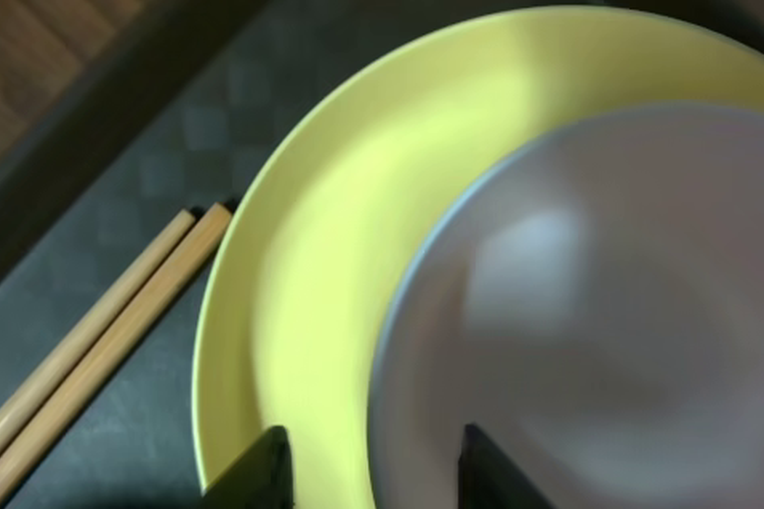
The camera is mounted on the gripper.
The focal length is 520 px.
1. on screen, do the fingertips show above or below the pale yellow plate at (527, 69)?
below
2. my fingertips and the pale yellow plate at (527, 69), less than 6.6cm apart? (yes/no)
no
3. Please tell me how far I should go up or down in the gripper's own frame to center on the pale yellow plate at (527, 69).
up 6.5cm
